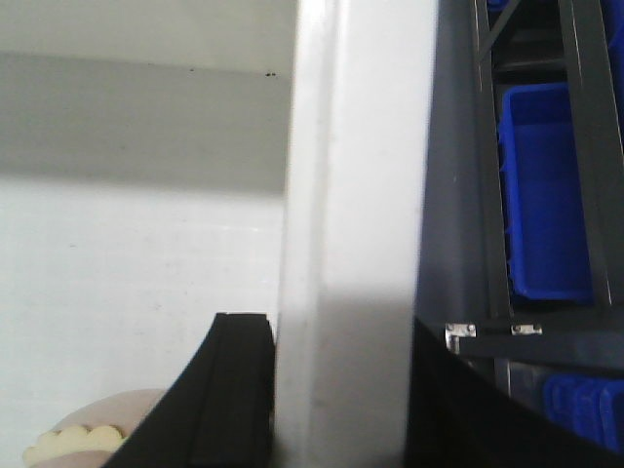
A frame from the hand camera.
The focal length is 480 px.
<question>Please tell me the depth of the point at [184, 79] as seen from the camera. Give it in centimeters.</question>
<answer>Maybe 28.7 cm.</answer>
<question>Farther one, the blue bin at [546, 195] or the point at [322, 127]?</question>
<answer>The blue bin at [546, 195] is the more distant one.</answer>
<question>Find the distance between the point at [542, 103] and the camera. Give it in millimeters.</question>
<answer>Around 971 mm.</answer>
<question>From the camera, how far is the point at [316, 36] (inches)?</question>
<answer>Looks like 3.2 in.</answer>
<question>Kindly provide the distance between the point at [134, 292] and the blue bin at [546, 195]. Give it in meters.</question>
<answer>0.887 m</answer>
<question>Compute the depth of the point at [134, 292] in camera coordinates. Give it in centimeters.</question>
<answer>It's 28.0 cm away.</answer>
